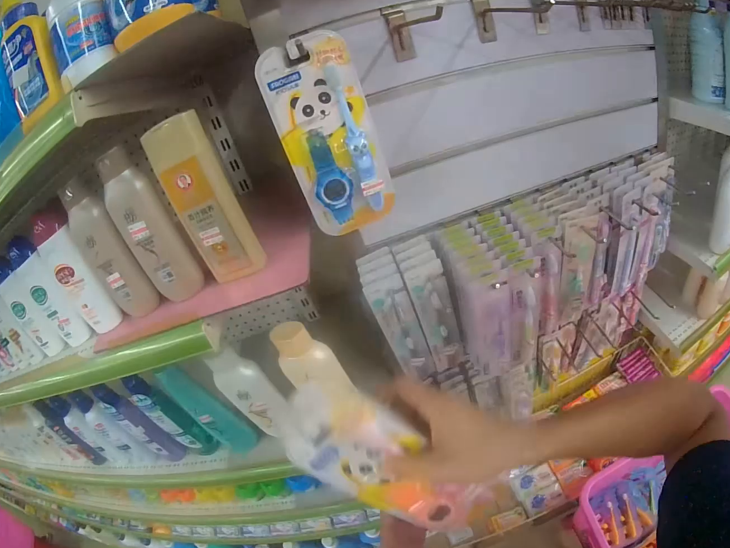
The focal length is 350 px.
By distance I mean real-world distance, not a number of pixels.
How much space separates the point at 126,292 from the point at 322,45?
335mm

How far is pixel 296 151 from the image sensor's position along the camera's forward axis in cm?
31.5

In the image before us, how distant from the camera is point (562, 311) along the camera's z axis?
538 millimetres

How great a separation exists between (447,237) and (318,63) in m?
0.30

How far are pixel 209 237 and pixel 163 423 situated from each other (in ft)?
1.32

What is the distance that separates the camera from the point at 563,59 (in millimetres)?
365

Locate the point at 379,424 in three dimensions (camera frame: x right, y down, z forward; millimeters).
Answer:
(11, 121, 260)

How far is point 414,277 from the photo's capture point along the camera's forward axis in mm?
451

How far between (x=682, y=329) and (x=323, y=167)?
40.18 inches

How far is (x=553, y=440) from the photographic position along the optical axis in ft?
0.73

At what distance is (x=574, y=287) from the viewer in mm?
486

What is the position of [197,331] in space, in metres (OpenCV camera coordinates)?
(-0.161, 0.058, 0.303)

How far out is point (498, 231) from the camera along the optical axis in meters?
0.45

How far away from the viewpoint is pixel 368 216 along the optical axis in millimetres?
367

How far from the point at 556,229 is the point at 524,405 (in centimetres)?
39.6

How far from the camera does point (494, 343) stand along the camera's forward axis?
1.533 ft

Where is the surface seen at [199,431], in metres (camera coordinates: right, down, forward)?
(-0.293, 0.282, 0.515)
